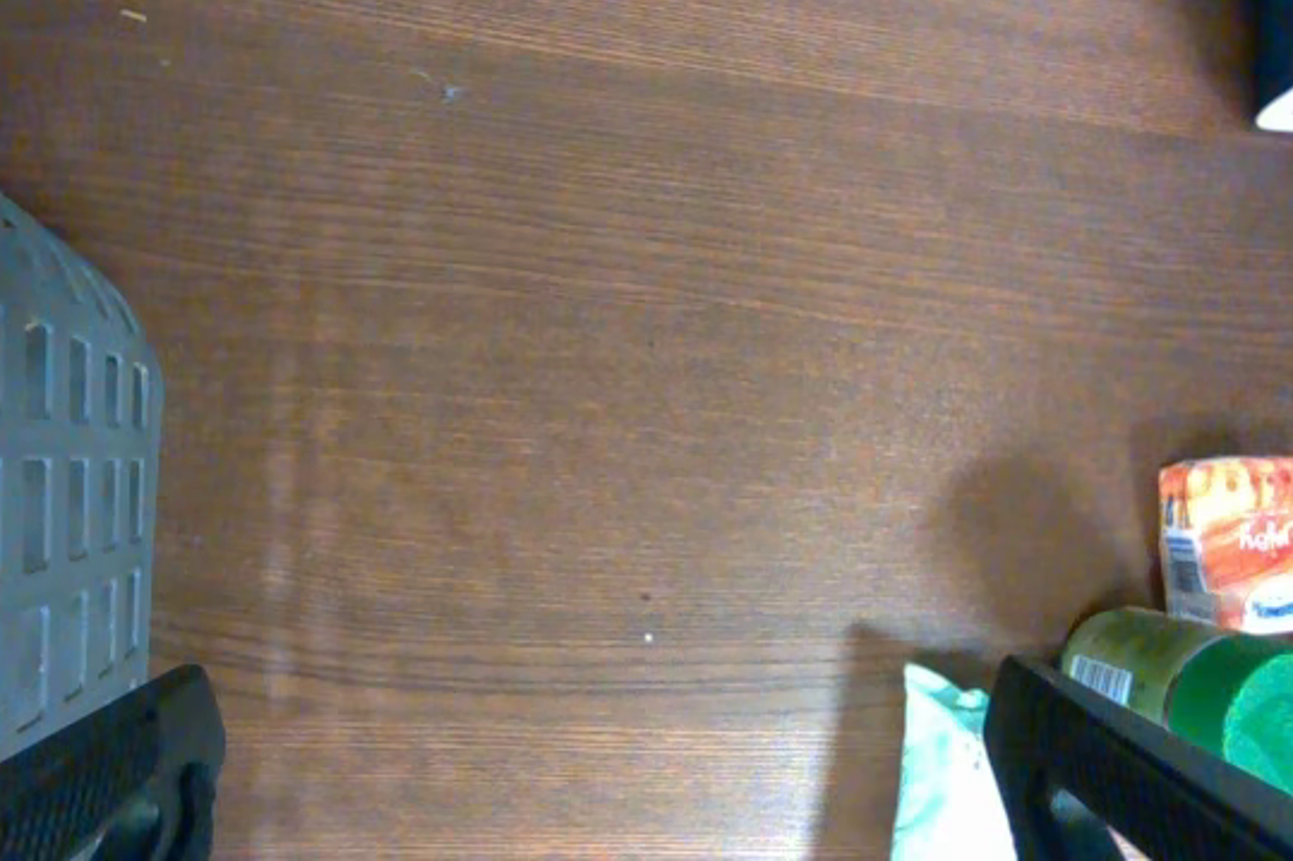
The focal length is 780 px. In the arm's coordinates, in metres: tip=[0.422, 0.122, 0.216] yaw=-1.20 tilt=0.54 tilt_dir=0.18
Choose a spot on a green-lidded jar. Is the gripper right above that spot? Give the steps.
Green-lidded jar: pixel (1265, 701)
Where the gripper would land: (541, 551)
Gap right in the image ≈ 0.250 m
Gap up in the image ≈ -0.045 m
Image right, in the arm's axes = (cos(yaw), sin(yaw)) = (cos(-1.20), sin(-1.20)) = (0.362, -0.932)
Image up, in the arm's axes = (-sin(yaw), cos(yaw)) = (0.932, 0.362)
Move = gap right · image right + gap up · image up = 0.250 · (0.362, -0.932) + (-0.045) · (0.932, 0.362) = (0.049, -0.249) m
Goal = tip + move = (0.422, 0.122) + (0.049, -0.249) = (0.471, -0.127) m
Length of the move = √(0.049² + (-0.249)²) = 0.254 m
Lined up (within 0.02 m)? 0.254 ≥ 0.02, so no
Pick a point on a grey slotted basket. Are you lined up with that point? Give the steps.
Grey slotted basket: pixel (1, 389)
Where the gripper would land: (541, 551)
Gap right in the image ≈ -0.132 m
Gap up in the image ≈ 0.047 m
Image right, in the arm's axes = (cos(yaw), sin(yaw)) = (cos(-1.20), sin(-1.20)) = (0.362, -0.932)
Image up, in the arm's axes = (-sin(yaw), cos(yaw)) = (0.932, 0.362)
Move = gap right · image right + gap up · image up = -0.132 · (0.362, -0.932) + 0.047 · (0.932, 0.362) = (-0.004, 0.140) m
Goal = tip + move = (0.422, 0.122) + (-0.004, 0.140) = (0.418, 0.262) m
Length of the move = √((-0.004)² + 0.140²) = 0.140 m
Lined up (within 0.02 m)? 0.140 ≥ 0.02, so no
